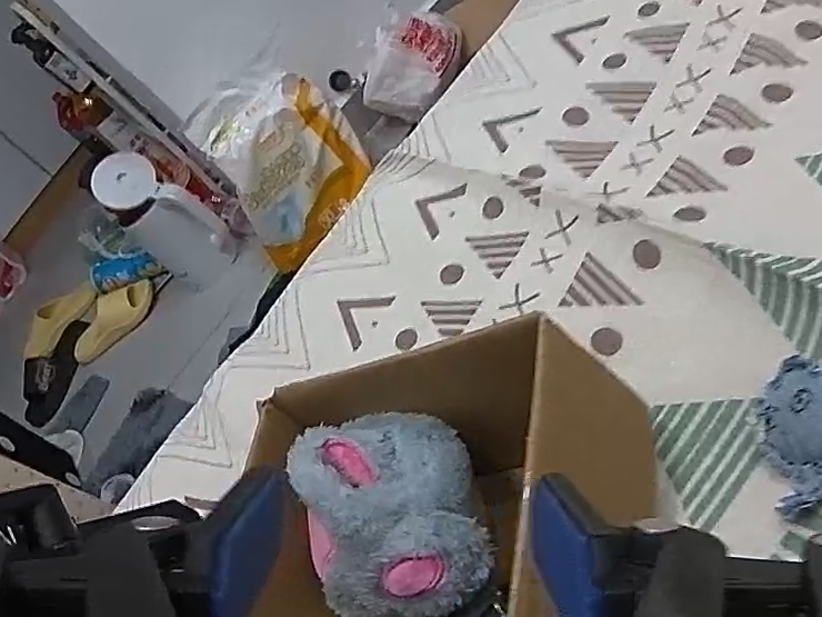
Taking the cardboard box at (501, 369) as the fixed target, in which direction, right or left, must the white kettle at (187, 239) travel within the frame?
[a] right
[b] left
a

vertically in the picture, does the white kettle at (187, 239) go down or up to reach the cardboard box at (501, 369)?
[a] down
[b] up
a

Toward the white kettle at (187, 239): does the cardboard box at (501, 369) go closer to the camera or farther from the camera?
[a] farther
[b] closer
a

